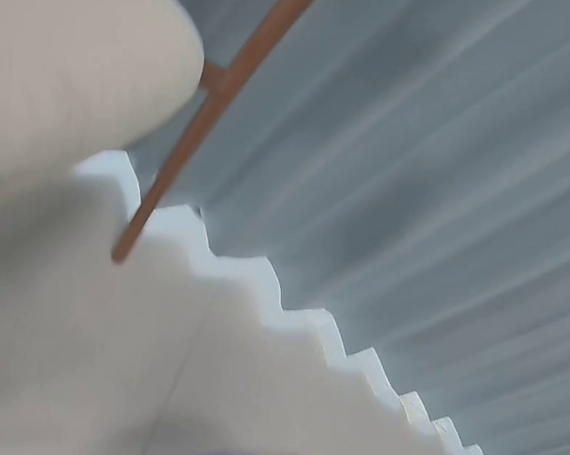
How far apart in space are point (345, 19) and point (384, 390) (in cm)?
87.5

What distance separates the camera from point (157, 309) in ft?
2.084

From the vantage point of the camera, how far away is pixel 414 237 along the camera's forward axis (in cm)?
61.3

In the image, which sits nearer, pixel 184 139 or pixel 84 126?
pixel 84 126

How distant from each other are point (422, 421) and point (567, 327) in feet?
1.755

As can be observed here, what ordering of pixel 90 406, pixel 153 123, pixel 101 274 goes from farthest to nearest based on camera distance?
pixel 101 274 → pixel 90 406 → pixel 153 123

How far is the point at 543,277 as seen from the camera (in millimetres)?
685

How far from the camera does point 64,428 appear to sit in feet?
1.366

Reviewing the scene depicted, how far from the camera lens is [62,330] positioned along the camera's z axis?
0.500 meters

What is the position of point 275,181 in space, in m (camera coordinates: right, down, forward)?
(-0.016, -0.077, 0.633)

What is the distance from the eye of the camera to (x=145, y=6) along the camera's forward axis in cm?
27.0

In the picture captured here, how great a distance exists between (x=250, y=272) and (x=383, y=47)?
0.541 metres

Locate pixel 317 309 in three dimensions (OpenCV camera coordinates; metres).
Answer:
(0.081, 0.205, 0.926)

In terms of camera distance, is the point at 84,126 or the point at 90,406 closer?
the point at 84,126

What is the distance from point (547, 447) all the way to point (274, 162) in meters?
1.190

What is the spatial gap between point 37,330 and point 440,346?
32.92 inches

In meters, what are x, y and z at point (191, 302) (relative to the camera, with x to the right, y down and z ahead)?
(-0.180, 0.138, 0.697)

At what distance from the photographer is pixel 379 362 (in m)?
0.989

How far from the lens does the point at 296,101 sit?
0.614 meters

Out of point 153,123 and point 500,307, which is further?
point 500,307

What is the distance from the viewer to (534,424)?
2.860 ft

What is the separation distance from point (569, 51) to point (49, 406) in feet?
2.958

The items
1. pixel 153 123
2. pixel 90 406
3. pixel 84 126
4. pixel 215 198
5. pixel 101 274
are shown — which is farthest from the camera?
pixel 215 198
